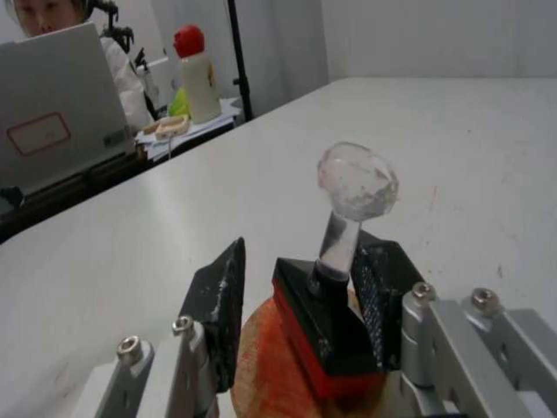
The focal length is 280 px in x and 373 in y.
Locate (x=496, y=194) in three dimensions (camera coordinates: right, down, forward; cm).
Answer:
(14.3, -0.8, 18.2)

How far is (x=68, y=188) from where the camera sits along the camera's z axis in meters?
0.603

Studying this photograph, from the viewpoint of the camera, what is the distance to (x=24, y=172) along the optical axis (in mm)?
577

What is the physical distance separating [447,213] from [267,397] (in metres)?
0.145

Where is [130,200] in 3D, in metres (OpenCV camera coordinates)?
(-0.179, -0.009, 0.338)

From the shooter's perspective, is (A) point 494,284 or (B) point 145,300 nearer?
(A) point 494,284

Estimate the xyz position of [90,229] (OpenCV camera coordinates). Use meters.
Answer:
(-0.208, 0.015, 0.307)

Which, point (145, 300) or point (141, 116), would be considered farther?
point (141, 116)

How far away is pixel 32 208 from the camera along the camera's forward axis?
0.572 m

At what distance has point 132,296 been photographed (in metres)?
0.199

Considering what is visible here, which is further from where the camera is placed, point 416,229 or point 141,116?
point 141,116

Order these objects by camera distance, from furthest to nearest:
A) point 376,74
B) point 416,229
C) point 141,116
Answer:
point 141,116, point 376,74, point 416,229

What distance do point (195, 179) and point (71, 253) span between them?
13.5 centimetres

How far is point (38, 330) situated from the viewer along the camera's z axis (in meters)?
0.198

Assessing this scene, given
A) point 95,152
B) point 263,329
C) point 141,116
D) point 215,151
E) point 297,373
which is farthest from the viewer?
point 141,116

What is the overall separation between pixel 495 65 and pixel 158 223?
16.06 inches

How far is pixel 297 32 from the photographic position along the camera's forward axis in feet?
2.132

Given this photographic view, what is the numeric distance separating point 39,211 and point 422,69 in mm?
742

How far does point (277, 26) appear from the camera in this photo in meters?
0.712

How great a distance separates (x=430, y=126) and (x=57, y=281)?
365 millimetres

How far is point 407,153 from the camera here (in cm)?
25.4

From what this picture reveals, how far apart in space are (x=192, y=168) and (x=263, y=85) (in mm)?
549

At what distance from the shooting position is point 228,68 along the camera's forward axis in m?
0.942
